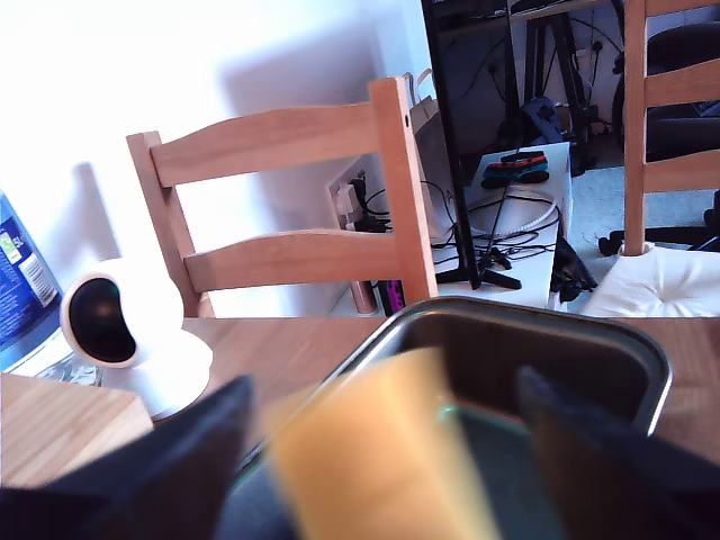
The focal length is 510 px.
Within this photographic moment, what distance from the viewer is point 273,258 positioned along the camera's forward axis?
1.948 feet

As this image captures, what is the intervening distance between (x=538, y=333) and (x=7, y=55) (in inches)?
23.72

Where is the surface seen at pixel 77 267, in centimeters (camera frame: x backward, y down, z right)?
(-61.0, -1.6, -35.2)

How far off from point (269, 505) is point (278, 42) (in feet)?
3.305

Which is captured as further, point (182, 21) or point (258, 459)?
point (182, 21)

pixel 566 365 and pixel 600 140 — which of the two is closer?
pixel 566 365

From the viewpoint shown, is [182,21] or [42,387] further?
[182,21]

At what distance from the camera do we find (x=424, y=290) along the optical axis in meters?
0.534

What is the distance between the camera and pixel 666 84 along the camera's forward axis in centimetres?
73.7

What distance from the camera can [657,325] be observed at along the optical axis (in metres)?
0.346

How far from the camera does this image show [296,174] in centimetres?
102.9

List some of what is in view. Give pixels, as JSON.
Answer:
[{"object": "small yellow foam sponge", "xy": [376, 450]}]

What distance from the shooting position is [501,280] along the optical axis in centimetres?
94.9

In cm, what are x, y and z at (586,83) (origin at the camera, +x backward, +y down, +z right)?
(-225.6, -86.9, 94.2)

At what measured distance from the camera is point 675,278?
2.533 feet

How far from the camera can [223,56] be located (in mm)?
876

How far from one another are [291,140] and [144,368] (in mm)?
279

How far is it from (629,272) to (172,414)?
703mm
